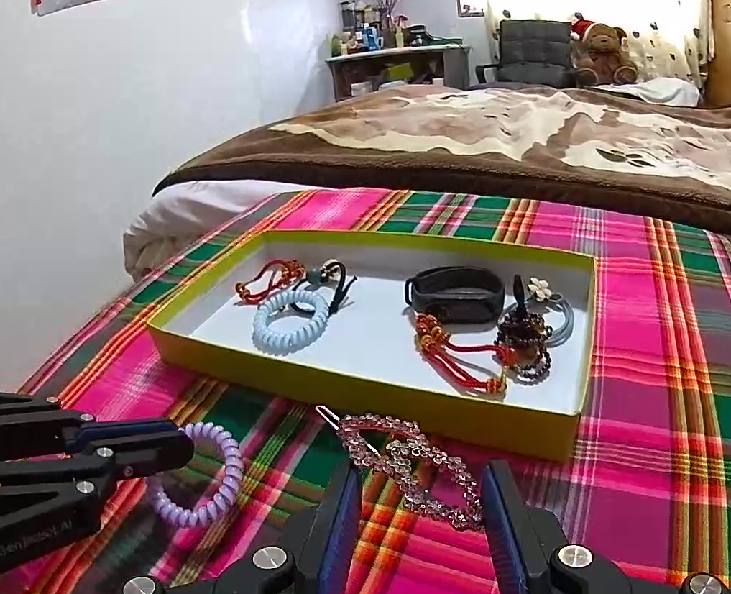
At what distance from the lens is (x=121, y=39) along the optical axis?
1.277 m

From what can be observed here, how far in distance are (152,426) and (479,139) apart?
34.81 inches

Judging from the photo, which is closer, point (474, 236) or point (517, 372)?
point (517, 372)

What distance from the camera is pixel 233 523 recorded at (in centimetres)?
18.2

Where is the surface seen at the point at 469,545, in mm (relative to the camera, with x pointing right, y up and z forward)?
(40, -100, 155)

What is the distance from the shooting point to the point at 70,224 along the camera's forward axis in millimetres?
1281

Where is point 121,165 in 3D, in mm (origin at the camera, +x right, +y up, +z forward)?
(-916, 519, 1431)

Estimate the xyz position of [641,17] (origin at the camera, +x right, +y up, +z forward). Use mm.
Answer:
(1460, 1680, 1780)

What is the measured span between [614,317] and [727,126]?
1558 mm

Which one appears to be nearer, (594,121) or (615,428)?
(615,428)

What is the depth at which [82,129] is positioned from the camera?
1.247 meters

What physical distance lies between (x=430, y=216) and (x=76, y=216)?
4.585 ft

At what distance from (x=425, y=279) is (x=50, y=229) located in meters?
1.456

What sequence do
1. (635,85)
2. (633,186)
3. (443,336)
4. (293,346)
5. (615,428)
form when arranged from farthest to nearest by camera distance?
(635,85)
(633,186)
(293,346)
(443,336)
(615,428)

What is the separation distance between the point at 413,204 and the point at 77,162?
1.380m

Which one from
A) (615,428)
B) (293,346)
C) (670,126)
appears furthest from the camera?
(670,126)

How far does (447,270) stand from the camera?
30.8cm

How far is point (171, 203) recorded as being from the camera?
801mm

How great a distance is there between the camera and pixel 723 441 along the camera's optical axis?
6.35 inches

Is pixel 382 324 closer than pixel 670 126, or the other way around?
pixel 382 324

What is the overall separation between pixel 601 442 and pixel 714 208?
44.9 centimetres

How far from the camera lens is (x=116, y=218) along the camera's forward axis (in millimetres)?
1451

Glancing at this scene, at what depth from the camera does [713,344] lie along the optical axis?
22.0 centimetres
